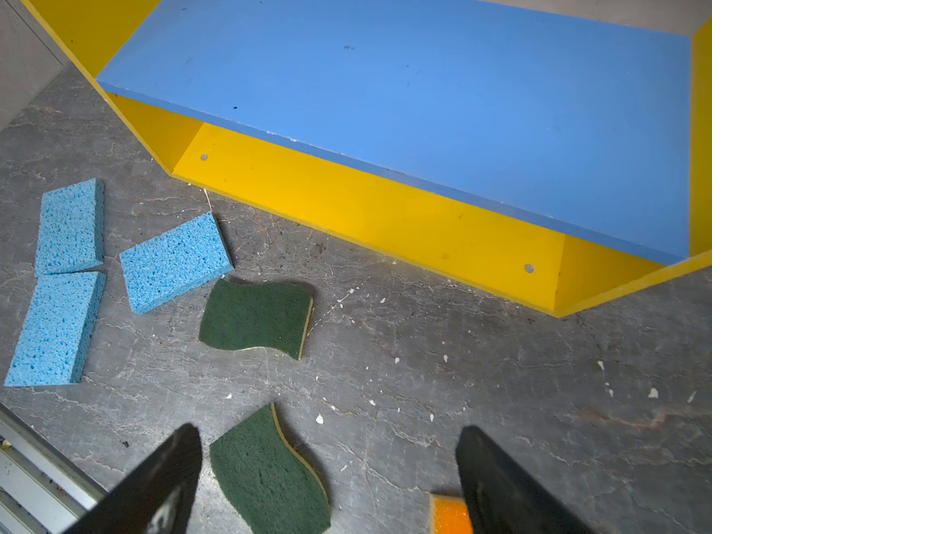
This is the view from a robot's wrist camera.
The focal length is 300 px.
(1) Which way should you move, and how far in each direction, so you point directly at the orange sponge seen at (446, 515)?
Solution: 9.5 cm right, then 20.3 cm down
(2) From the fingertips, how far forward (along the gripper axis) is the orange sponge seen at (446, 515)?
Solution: 7.9 cm
